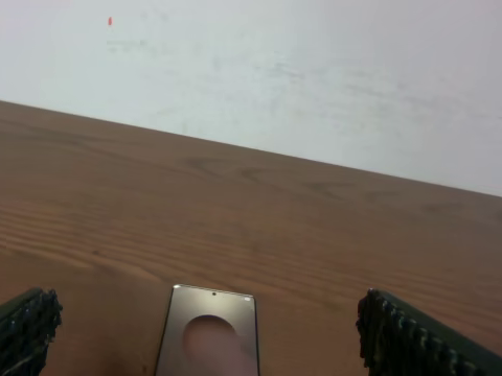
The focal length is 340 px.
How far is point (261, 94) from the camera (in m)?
0.563
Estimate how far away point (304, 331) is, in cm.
30.0
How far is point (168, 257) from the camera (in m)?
0.347
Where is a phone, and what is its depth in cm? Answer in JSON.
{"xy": [210, 332], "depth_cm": 27.8}
